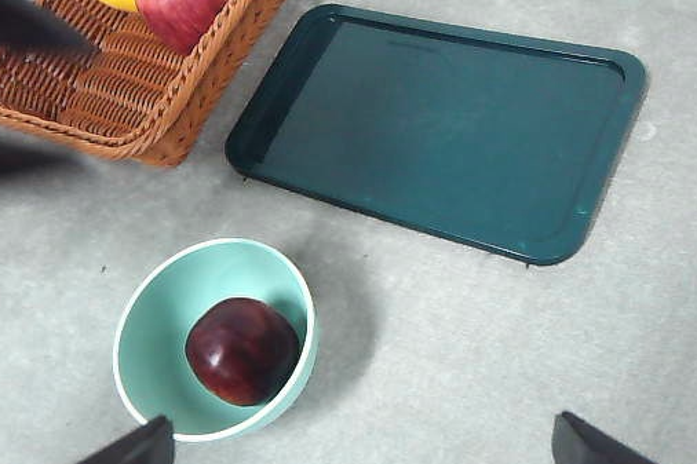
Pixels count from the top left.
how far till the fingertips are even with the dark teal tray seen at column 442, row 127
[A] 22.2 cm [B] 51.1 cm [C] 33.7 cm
[C] 33.7 cm
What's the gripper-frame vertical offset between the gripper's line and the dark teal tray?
up by 1.8 cm
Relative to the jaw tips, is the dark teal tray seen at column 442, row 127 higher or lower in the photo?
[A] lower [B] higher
[B] higher
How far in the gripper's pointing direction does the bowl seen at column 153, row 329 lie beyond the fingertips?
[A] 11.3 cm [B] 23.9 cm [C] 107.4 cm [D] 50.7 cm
[B] 23.9 cm
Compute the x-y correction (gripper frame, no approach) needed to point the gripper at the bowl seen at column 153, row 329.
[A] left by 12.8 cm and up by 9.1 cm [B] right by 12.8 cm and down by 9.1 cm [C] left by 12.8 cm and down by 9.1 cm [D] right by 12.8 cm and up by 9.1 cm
[C] left by 12.8 cm and down by 9.1 cm
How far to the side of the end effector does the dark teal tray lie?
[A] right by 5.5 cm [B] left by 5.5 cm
[A] right by 5.5 cm
